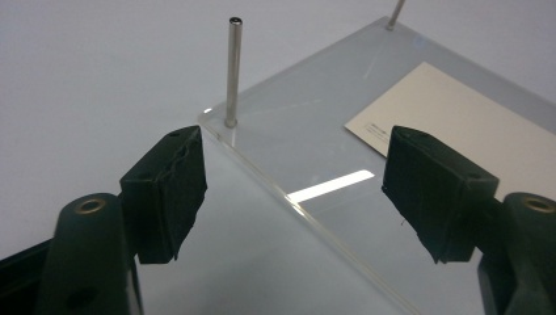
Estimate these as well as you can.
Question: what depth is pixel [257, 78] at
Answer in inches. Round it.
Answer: 8 in

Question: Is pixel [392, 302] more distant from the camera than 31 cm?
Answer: No

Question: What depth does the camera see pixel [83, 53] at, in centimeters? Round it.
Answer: 20 cm

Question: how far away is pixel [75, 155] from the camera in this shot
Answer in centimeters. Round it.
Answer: 15 cm

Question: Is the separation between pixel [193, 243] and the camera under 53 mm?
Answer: No

